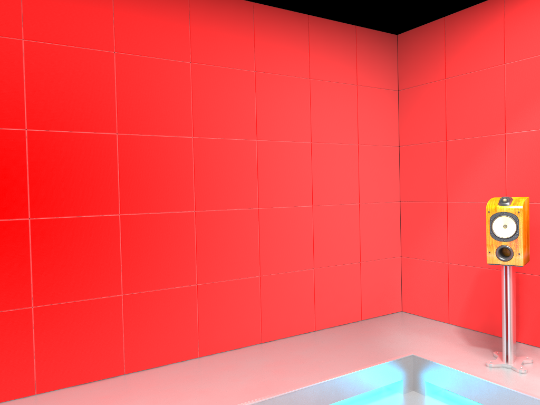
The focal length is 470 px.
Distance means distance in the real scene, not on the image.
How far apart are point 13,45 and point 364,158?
8.80 feet

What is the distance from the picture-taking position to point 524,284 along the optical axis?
330cm

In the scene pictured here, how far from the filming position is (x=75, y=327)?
9.06 ft

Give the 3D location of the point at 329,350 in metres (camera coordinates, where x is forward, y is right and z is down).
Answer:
(3.26, 0.41, 1.04)

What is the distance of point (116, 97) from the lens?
113 inches

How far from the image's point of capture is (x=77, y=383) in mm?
2770

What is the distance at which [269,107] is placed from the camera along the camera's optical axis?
3476 millimetres

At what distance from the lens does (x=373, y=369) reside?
2.96m

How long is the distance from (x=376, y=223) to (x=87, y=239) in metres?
2.39

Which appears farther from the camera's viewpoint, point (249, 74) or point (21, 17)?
point (249, 74)

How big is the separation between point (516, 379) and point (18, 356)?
2832 mm

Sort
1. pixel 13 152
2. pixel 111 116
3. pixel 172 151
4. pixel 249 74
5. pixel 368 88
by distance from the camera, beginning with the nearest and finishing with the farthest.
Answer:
pixel 13 152 < pixel 111 116 < pixel 172 151 < pixel 249 74 < pixel 368 88

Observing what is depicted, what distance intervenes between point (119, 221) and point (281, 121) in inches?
55.5

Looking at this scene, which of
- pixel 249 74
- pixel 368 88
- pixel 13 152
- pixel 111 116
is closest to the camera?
pixel 13 152

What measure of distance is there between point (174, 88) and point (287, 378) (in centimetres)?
197

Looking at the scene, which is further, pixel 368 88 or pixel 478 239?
pixel 368 88

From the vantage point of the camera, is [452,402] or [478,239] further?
[478,239]

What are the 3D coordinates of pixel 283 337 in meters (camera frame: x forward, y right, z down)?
(3.56, 0.10, 1.03)

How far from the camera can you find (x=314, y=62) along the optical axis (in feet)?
12.1

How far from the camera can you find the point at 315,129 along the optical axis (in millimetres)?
3709

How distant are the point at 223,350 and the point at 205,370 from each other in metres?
0.35

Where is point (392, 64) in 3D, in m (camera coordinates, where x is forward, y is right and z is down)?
(4.17, 1.09, -1.23)

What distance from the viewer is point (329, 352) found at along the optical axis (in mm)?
3244
